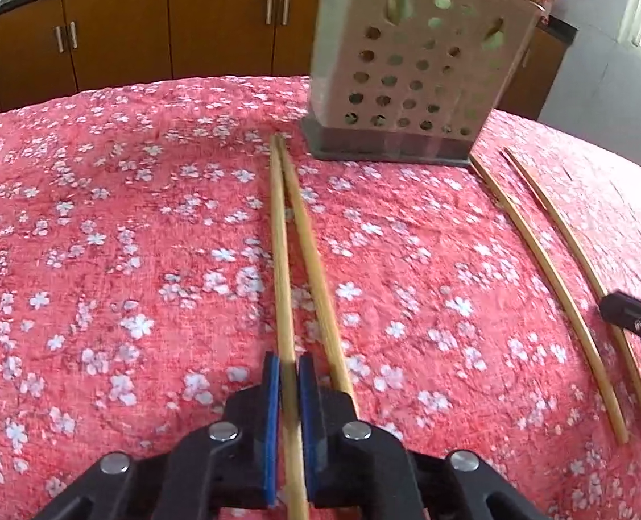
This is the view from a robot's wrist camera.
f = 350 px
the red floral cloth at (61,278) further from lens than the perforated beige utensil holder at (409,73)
no
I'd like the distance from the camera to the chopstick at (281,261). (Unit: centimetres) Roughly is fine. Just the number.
16
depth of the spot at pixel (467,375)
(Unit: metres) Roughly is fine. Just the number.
0.14
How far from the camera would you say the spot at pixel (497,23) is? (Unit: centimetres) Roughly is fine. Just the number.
16
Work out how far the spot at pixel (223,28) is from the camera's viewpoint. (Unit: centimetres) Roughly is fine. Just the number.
100
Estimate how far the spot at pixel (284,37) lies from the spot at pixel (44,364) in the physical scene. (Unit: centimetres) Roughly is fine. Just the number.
132
